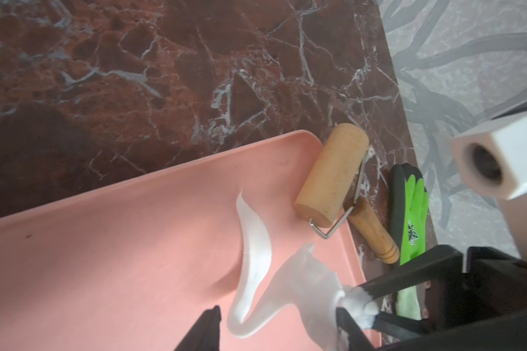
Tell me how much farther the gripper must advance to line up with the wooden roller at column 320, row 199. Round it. Around 4 inches forward.
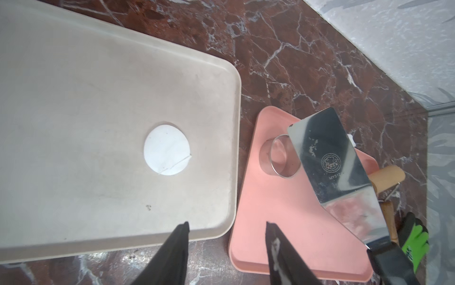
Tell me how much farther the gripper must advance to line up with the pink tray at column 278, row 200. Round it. Around 6 inches forward.
